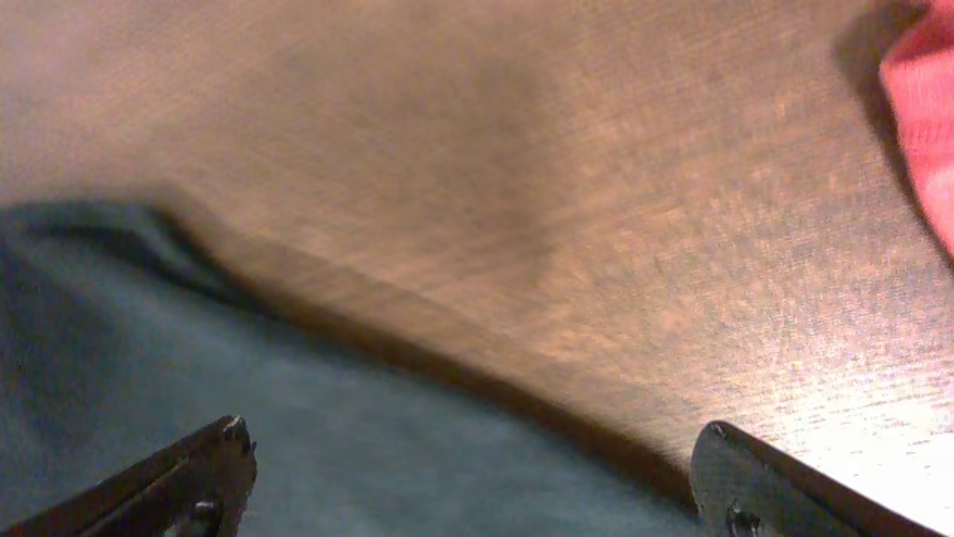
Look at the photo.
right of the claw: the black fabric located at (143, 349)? no
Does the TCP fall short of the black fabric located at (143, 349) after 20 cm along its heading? no
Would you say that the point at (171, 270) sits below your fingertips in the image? no
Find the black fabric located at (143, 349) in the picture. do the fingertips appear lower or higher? lower
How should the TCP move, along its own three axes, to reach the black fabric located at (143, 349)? 14.6 cm to the left, 5.0 cm down and 10.5 cm forward
